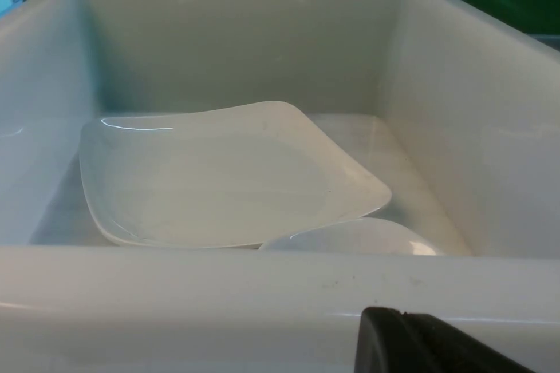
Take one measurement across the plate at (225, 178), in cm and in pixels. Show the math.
True size ~ 24.7 cm
Edge pixels: (84, 192), (359, 164)
Apparent size = sqrt((359 - 84)**2 + (192 - 164)**2) = 276 px
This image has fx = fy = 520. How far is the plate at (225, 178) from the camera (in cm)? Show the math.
Depth = focal length * true size / apparent size = 520 * 24.7 / 276 = 46.5 cm
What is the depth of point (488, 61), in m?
0.381
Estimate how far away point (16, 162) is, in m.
0.359
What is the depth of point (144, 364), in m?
0.150
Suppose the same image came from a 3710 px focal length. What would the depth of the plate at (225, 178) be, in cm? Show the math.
Depth = focal length * true size / apparent size = 3710 * 24.7 / 276 = 332.0 cm
